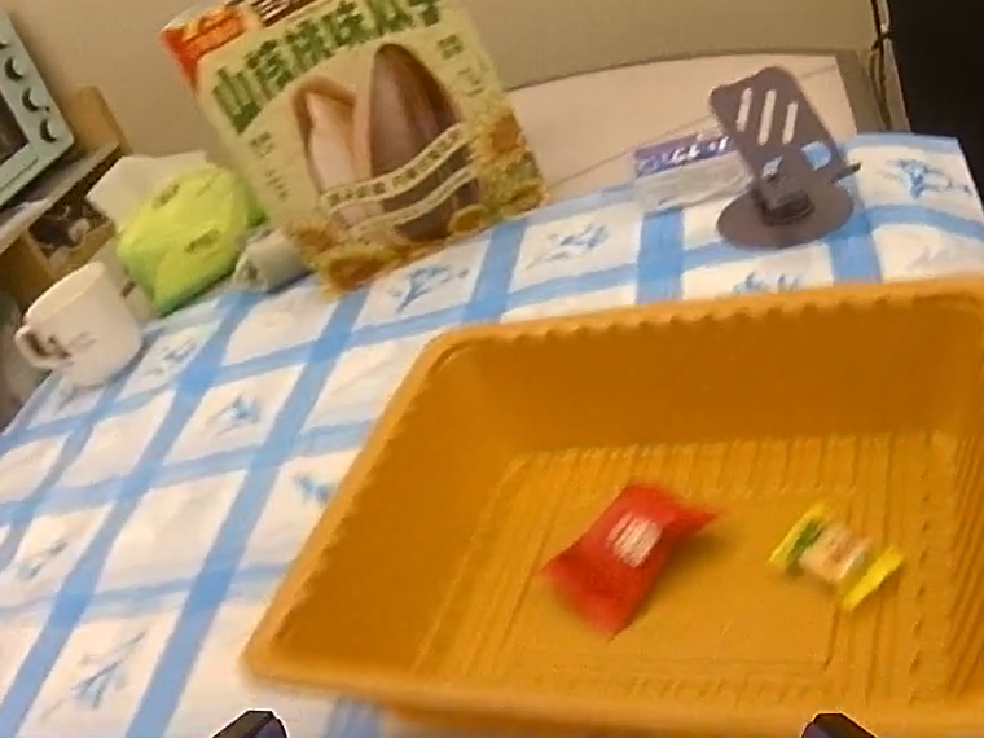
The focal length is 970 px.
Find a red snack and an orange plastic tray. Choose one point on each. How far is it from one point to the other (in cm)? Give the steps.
Red snack: pixel (614, 561), depth ≈ 38.9 cm
Orange plastic tray: pixel (873, 403), depth ≈ 40.6 cm
Difference across the image ≈ 13.3 cm
Depth difference = 40.6 - 38.9 = 1.7 cm
Total distance = √(difference across the image² + depth difference²) = √(13.3² + 1.7²) = 13.4 cm
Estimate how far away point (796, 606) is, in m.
0.37
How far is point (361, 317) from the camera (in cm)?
68.3
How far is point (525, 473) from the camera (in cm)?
48.1
